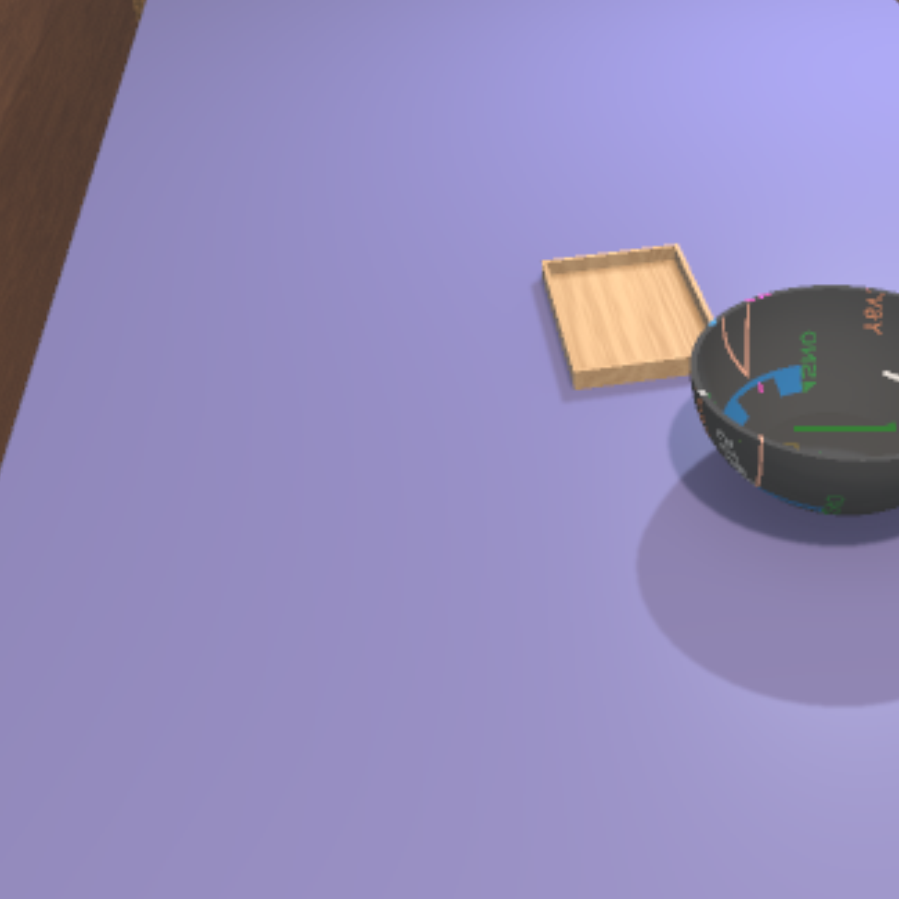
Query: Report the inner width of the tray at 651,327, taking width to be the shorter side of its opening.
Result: 72 millimetres
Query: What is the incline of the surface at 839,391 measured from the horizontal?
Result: 45 degrees
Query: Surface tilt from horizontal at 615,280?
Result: 2 degrees
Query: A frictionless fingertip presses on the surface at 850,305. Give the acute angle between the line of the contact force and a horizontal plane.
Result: 7 degrees
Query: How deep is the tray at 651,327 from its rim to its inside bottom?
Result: 8 millimetres
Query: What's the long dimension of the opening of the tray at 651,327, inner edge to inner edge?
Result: 105 millimetres
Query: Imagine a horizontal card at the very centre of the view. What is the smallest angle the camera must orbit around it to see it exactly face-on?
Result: 52 degrees
